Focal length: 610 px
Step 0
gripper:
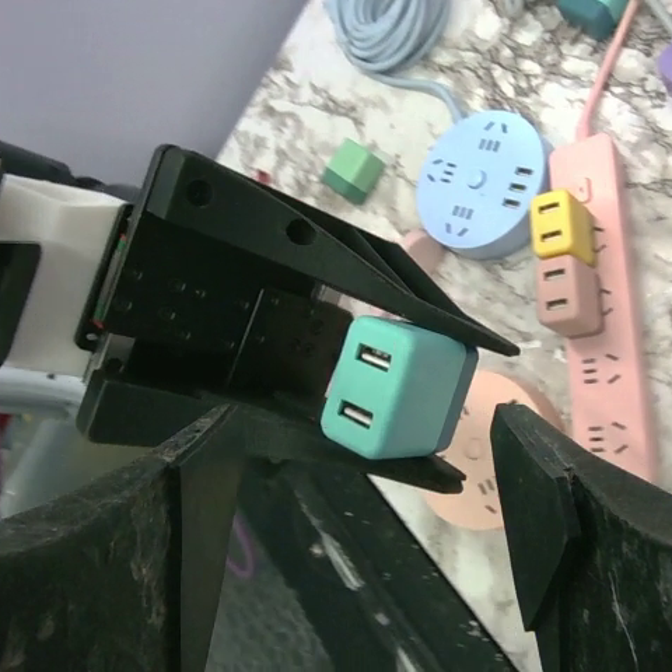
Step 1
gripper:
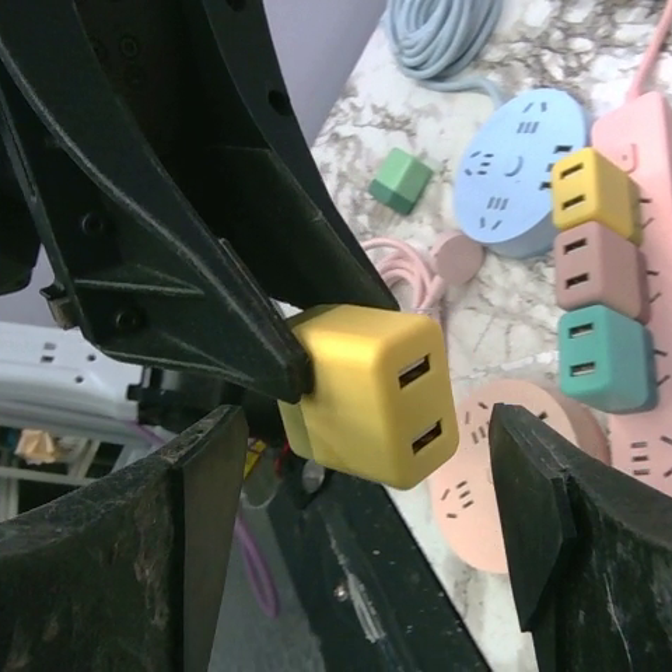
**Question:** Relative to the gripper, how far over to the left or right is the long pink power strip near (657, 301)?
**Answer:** 135 mm to the right

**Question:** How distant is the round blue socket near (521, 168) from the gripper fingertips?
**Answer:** about 286 mm

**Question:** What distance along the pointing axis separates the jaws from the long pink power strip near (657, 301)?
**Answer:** about 120 mm

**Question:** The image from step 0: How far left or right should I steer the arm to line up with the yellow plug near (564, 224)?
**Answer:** 107 mm to the right

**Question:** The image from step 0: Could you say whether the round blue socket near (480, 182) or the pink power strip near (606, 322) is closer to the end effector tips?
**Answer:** the pink power strip

